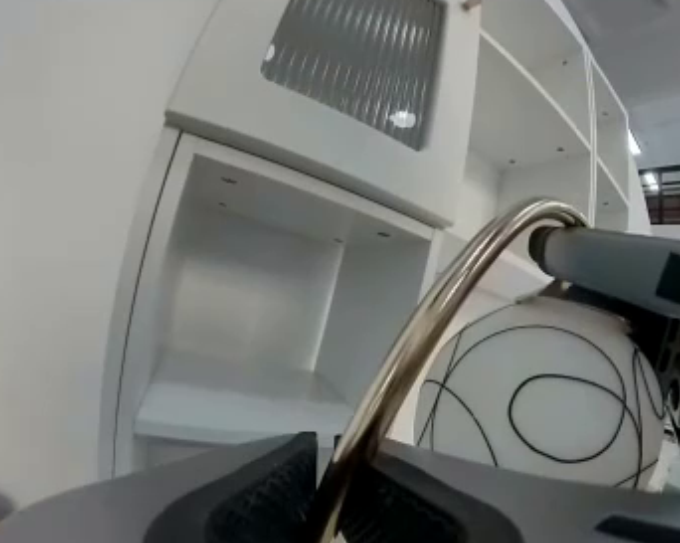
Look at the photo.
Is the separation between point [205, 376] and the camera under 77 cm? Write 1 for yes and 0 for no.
1
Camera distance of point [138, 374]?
20.5 cm.
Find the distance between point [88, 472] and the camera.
Somewhere near 35.2 cm.
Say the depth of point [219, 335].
Depth: 45.6 cm.
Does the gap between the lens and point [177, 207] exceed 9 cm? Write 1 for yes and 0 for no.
1
